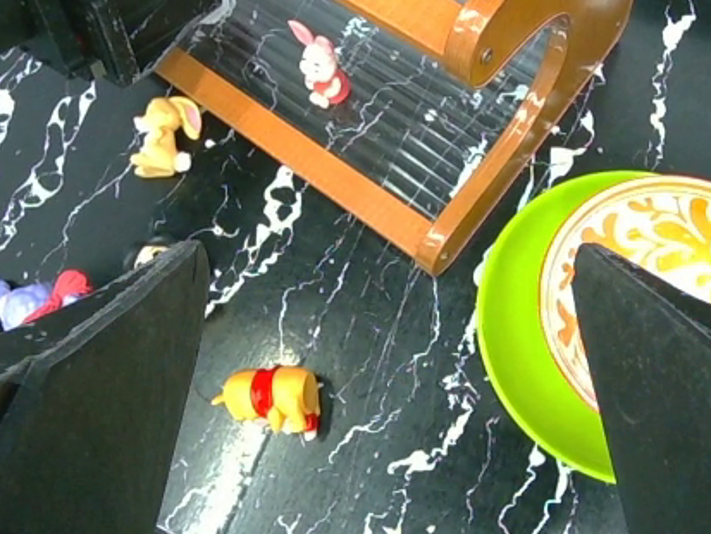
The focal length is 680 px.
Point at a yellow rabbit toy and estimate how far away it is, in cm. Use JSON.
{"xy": [160, 135], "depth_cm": 39.7}
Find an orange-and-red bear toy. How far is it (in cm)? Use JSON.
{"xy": [272, 400], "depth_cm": 32.2}
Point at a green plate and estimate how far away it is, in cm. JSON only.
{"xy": [527, 338], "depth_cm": 33.6}
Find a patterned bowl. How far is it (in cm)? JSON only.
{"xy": [691, 252], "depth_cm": 31.9}
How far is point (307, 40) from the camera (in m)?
0.354
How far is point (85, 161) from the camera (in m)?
0.422
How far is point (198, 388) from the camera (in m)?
0.356
